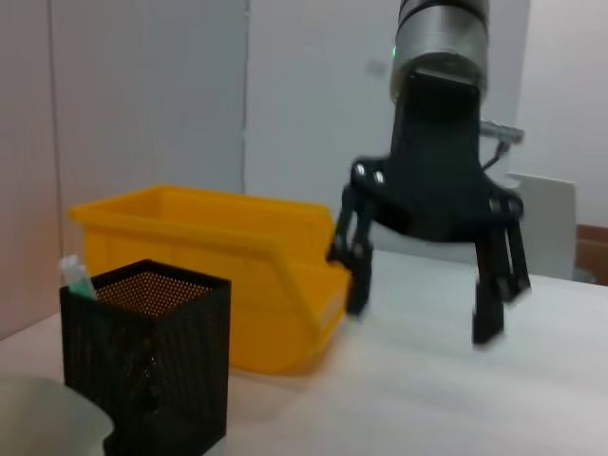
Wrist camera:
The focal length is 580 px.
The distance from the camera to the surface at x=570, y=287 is 0.75 m.
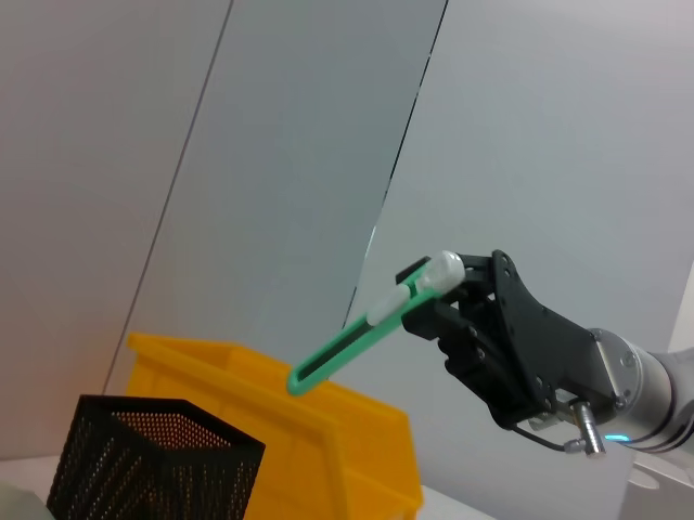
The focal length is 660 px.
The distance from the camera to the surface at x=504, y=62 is 0.93 m.
